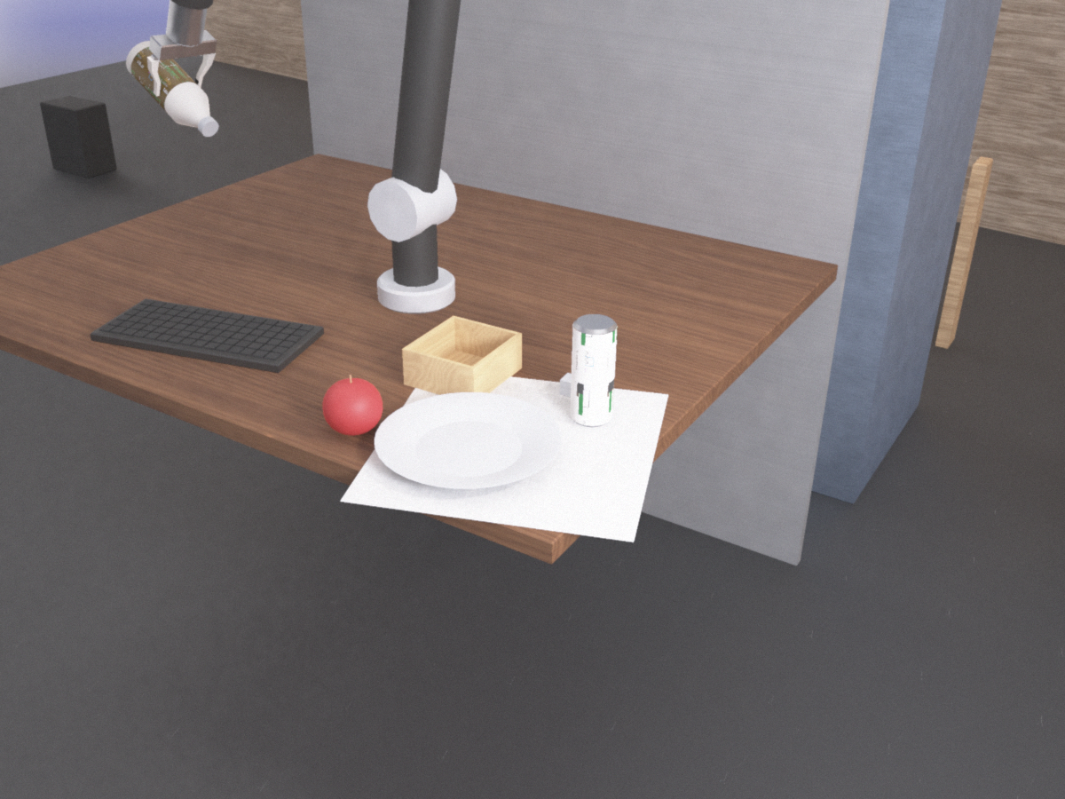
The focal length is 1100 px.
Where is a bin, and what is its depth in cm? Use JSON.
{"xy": [465, 350], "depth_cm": 153.7}
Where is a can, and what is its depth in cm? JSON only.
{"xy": [593, 369], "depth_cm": 132.5}
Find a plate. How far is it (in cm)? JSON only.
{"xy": [468, 440], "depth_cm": 132.9}
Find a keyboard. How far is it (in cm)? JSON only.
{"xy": [209, 335], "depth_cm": 154.9}
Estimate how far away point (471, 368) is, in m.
1.390
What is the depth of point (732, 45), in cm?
179.5
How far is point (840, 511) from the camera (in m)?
2.315
